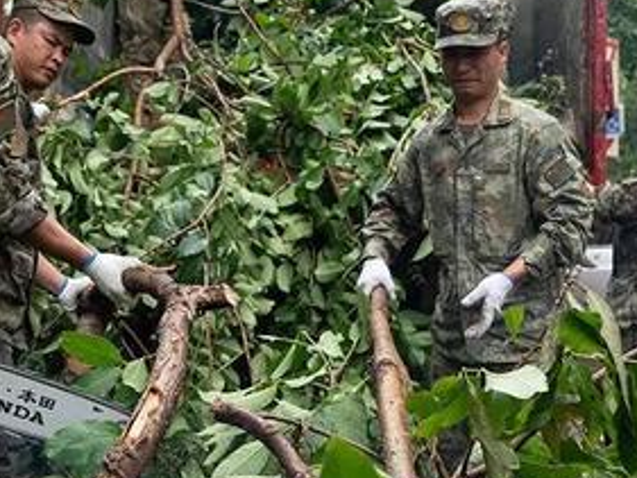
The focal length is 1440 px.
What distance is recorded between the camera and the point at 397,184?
491 centimetres

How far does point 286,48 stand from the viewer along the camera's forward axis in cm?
646

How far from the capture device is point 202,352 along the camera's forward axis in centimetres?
383

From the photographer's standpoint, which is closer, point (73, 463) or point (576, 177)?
point (73, 463)

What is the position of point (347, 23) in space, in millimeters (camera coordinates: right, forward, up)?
(139, 6727, 1008)

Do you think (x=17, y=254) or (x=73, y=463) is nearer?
(x=73, y=463)

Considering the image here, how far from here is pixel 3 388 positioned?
8.37 ft

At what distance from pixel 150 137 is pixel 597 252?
3.31 m

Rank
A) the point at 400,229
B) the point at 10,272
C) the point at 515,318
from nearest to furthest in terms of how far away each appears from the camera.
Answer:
the point at 515,318 < the point at 10,272 < the point at 400,229

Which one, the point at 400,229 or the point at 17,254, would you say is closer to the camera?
the point at 17,254

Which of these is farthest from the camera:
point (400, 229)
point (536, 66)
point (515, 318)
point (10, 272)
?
point (536, 66)

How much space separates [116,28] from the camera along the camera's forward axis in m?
7.26

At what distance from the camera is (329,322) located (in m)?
5.04

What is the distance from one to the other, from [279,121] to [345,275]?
2.86 ft

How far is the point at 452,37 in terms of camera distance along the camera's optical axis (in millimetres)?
4755

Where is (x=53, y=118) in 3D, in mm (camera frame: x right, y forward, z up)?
(-1037, 5552, 469)

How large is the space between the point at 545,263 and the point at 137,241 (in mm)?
1328

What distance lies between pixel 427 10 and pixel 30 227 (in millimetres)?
4110

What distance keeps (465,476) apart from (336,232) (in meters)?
3.33

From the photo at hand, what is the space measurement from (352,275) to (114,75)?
5.31 feet

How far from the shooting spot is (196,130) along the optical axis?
539 cm

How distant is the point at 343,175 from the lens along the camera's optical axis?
542 cm

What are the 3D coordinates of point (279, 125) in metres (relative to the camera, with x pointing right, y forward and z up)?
(-0.15, 5.68, 0.45)
